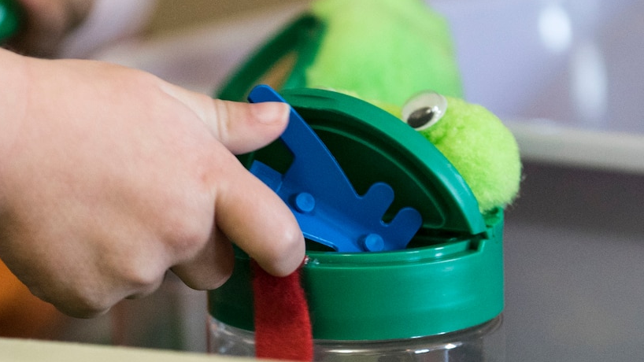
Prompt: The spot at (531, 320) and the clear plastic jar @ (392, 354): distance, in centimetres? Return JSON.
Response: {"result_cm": 12.3}

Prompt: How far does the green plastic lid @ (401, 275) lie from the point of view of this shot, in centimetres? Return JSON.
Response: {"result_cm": 46.2}

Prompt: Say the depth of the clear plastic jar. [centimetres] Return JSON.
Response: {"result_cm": 48.1}

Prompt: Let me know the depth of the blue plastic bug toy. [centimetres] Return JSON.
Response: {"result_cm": 47.2}

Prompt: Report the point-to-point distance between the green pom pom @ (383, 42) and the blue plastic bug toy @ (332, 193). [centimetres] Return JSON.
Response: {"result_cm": 10.4}

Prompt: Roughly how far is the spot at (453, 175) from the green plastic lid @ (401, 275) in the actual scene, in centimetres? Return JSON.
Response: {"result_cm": 2.5}

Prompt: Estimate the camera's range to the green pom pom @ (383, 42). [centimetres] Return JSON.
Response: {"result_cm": 56.1}

